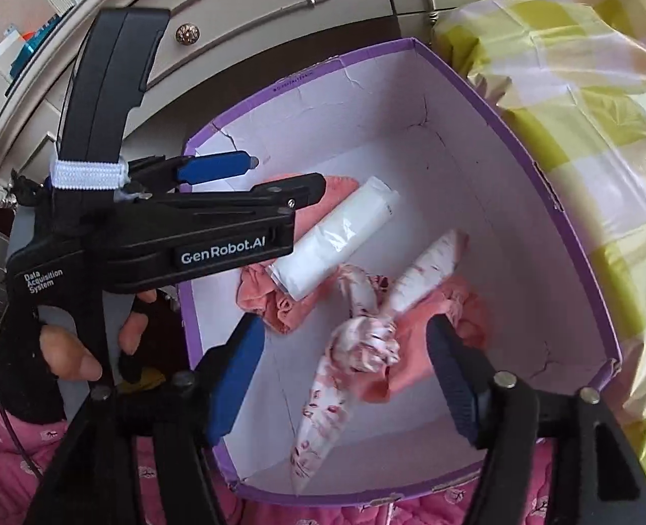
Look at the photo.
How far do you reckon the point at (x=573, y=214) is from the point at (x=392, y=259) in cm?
16.8

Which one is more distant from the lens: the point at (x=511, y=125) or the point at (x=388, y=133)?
point at (x=388, y=133)

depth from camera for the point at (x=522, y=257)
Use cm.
20.7

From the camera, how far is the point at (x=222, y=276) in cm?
26.4

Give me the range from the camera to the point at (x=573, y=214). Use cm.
12.8

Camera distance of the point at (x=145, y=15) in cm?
6.5

